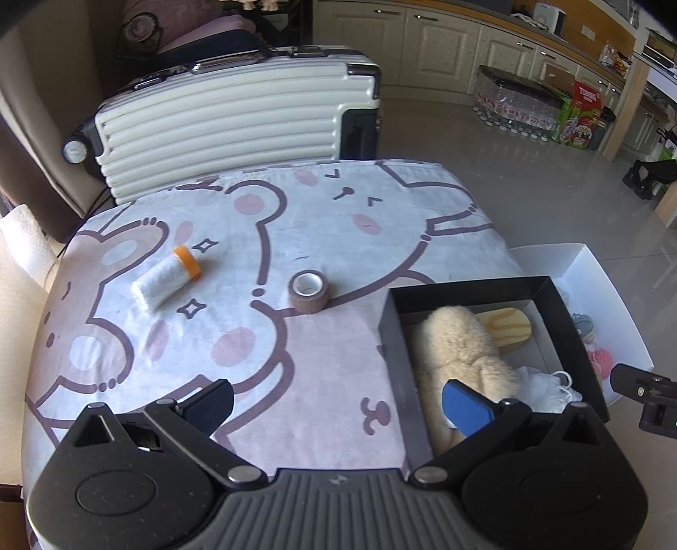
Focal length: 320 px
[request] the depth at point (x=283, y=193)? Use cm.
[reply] 45 cm or so.
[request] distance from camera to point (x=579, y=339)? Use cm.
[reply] Depth: 26 cm.
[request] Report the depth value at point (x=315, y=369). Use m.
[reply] Roughly 0.31 m from the viewpoint.
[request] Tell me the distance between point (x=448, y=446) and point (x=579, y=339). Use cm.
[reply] I get 18 cm.
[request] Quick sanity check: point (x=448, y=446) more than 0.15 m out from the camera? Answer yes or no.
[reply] Yes.
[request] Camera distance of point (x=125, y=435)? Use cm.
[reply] 7 cm or so.
